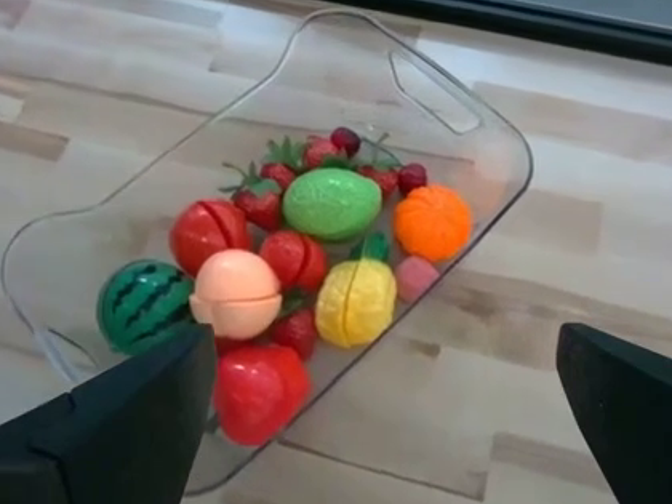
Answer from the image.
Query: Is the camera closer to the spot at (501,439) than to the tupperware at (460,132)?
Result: Yes.
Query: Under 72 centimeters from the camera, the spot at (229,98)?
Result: Yes.
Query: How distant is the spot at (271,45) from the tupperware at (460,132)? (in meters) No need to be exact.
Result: 0.18 meters.
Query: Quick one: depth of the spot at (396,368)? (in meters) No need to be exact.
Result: 0.34 meters.
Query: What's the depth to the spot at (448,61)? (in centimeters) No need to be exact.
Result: 43 centimeters.
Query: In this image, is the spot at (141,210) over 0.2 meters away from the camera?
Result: Yes.
